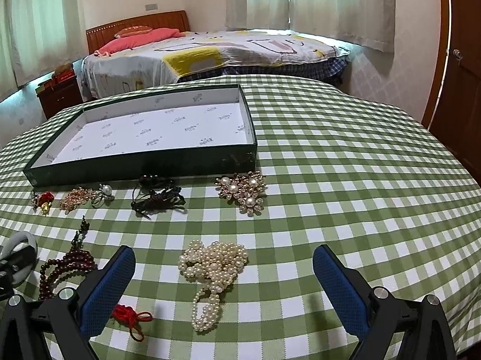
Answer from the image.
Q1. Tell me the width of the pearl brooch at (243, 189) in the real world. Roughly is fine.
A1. 4 centimetres

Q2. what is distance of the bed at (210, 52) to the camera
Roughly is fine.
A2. 65 centimetres

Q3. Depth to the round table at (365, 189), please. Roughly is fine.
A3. 20 centimetres

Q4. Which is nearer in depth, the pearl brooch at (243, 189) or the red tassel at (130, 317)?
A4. the red tassel

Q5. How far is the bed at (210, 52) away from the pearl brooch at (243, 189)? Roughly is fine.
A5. 66 centimetres

